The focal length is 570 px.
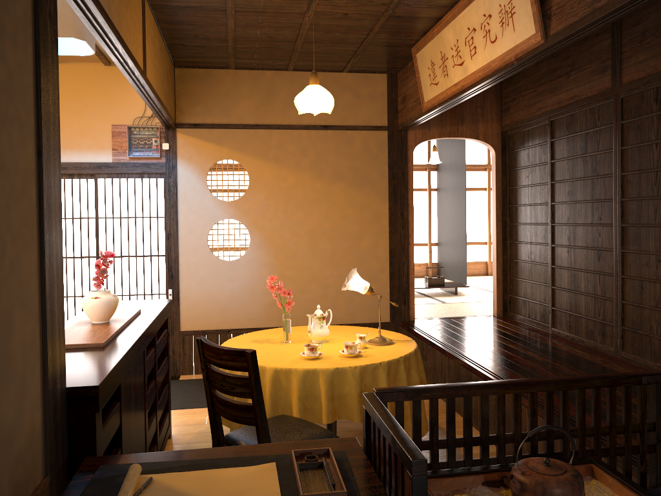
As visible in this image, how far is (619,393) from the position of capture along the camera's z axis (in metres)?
3.48

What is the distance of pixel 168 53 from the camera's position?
5.12 metres

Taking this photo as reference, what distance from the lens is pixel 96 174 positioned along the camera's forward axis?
553cm

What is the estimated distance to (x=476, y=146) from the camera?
15198 millimetres

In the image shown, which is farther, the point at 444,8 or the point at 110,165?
the point at 110,165

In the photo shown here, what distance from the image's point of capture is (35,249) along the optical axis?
66.9 inches

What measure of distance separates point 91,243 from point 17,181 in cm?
624

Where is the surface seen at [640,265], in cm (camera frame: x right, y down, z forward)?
(223, 25, 412)

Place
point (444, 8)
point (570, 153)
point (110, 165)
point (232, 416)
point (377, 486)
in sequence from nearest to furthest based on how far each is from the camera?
point (377, 486) < point (232, 416) < point (444, 8) < point (570, 153) < point (110, 165)

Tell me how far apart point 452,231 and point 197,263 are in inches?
209

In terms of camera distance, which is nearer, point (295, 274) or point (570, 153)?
point (570, 153)

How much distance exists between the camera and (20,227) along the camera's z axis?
158 cm

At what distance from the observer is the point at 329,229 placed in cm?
589

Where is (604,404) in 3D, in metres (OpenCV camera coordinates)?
(1.57, 0.99, 3.28)

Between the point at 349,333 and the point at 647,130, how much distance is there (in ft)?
8.36

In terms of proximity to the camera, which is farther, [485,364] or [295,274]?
[295,274]

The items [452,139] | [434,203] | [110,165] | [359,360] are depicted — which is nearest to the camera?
[359,360]

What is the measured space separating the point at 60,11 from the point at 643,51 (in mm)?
3940

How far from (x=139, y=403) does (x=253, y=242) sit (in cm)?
303

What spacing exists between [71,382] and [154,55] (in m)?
2.94

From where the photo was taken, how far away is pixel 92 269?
737cm

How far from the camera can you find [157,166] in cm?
560

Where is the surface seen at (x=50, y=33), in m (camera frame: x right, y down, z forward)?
(-0.89, -0.63, 1.82)
